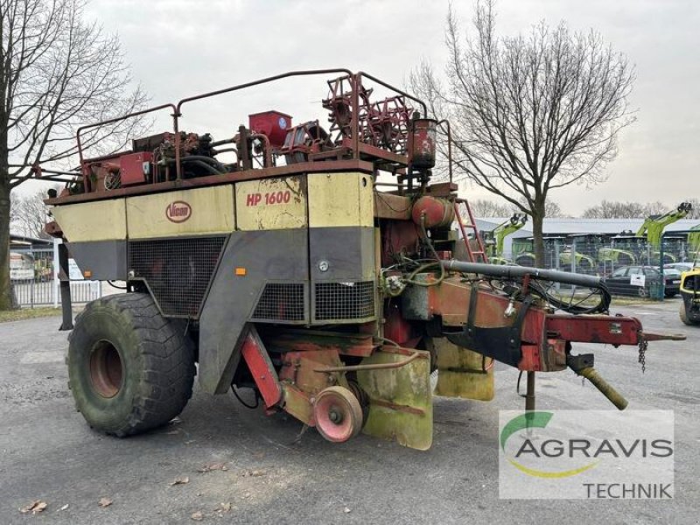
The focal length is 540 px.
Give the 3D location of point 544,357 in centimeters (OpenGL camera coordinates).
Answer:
(148, -72, -413)

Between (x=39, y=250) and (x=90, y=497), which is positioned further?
(x=39, y=250)

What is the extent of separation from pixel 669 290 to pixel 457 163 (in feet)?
29.5

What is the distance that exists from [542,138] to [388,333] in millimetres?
12915

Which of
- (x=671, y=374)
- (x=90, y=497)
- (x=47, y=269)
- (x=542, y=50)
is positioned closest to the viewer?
(x=90, y=497)

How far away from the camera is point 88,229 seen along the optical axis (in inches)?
216

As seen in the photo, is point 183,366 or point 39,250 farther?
point 39,250

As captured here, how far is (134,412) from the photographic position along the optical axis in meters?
4.65

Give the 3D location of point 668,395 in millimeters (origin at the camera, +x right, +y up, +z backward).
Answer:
(3642, -1514, -6219)

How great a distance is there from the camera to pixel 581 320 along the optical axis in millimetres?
4031

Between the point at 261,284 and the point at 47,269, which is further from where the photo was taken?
the point at 47,269

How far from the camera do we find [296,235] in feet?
13.8

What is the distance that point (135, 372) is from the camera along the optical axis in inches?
182

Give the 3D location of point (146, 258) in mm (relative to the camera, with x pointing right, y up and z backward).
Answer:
(-1900, 37, -5086)

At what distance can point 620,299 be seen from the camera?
17.9 meters

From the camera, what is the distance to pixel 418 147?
497 cm

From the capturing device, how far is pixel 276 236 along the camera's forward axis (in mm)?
4277

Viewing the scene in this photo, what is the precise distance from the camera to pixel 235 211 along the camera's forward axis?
448 centimetres

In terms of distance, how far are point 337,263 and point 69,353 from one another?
3.02 m

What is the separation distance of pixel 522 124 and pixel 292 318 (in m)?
13.3

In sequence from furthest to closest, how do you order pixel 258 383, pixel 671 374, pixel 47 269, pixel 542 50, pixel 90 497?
pixel 47 269 > pixel 542 50 > pixel 671 374 > pixel 258 383 > pixel 90 497

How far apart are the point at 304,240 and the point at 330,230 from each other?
0.73ft

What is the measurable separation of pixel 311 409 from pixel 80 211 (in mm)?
3235
